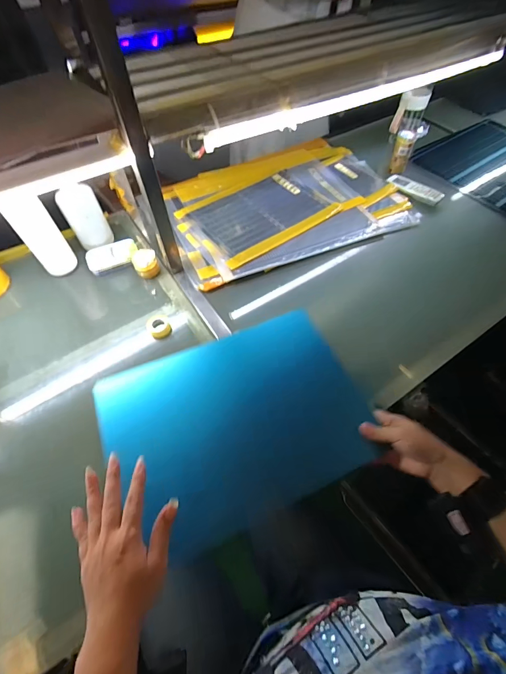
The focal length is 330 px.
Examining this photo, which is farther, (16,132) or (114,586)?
(16,132)

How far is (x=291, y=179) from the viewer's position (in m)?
0.912

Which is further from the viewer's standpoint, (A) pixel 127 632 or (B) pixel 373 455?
(B) pixel 373 455

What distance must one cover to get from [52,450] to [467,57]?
119.7 cm

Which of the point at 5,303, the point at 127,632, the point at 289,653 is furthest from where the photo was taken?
the point at 5,303

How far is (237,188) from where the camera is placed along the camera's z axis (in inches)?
35.36

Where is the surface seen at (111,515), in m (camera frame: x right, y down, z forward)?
(-0.160, 0.202, 0.392)

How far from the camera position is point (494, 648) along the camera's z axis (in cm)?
21.3

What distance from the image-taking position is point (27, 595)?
1.519ft

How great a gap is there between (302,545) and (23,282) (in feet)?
2.517

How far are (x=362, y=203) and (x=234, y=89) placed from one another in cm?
44.1

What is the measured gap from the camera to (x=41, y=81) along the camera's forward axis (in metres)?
0.589

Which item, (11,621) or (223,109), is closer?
(11,621)

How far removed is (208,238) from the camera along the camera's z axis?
0.794m

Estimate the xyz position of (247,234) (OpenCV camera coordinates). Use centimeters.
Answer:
(-1.2, -25.7, 79.9)

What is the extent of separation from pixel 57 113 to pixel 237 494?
0.767 metres

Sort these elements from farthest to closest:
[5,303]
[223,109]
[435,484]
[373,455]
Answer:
[5,303]
[223,109]
[373,455]
[435,484]

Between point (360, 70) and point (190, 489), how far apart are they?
854 mm

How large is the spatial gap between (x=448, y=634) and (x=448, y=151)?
1.208 meters

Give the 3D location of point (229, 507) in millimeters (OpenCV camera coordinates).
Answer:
(-34, 261, 521)

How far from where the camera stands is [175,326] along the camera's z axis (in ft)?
2.249

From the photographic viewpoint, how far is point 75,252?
77.2 cm

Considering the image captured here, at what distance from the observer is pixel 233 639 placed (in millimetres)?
552
